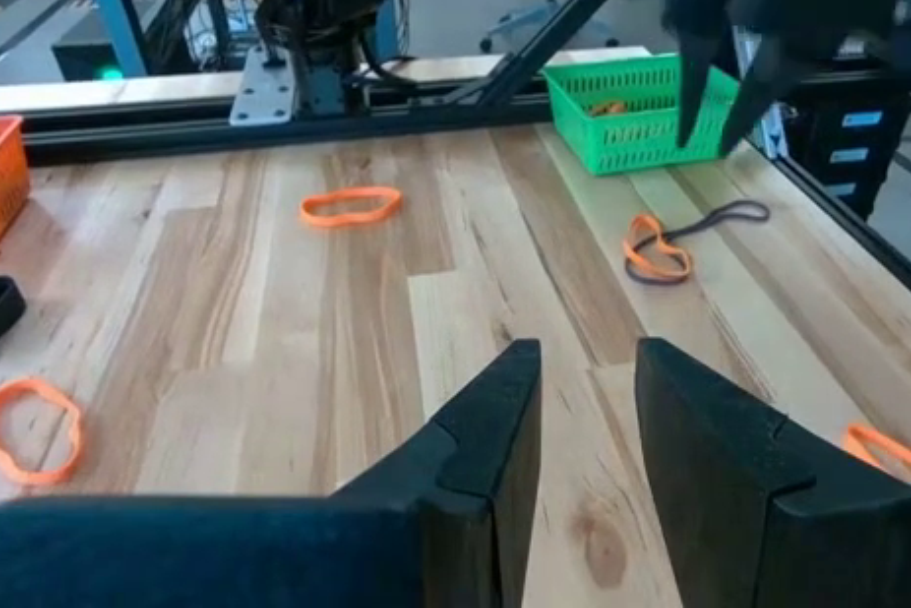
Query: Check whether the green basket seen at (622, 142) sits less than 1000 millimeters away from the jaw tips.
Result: Yes
